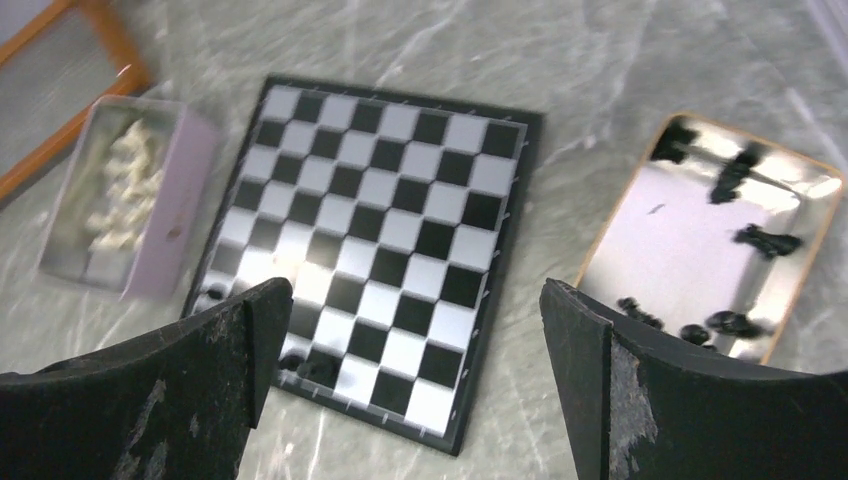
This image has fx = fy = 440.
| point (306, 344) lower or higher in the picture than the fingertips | lower |
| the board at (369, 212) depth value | 15.0 inches |
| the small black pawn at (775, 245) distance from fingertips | 11.7 inches |
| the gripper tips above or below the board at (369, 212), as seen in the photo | below |
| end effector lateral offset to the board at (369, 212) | 2.0 inches to the left |
